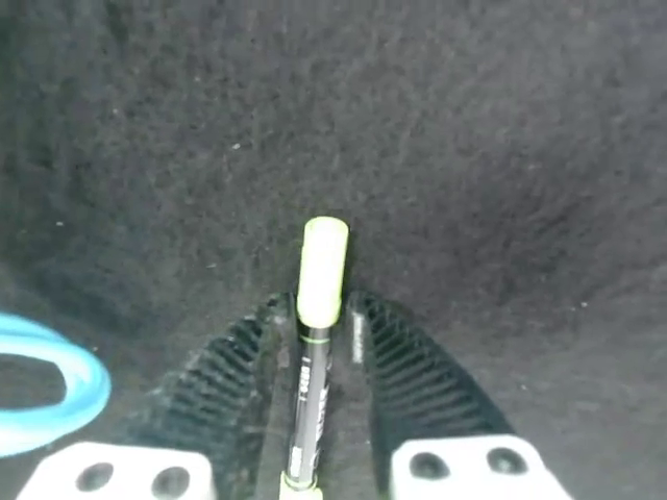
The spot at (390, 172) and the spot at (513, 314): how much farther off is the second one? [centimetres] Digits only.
2.1
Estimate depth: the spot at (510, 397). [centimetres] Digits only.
15.1
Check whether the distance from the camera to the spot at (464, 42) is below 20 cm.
Yes.
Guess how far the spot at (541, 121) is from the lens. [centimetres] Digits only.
10.1
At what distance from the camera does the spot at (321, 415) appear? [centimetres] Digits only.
13.4
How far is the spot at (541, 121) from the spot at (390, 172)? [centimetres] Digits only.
3.4
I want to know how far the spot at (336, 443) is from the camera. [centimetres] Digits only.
17.0
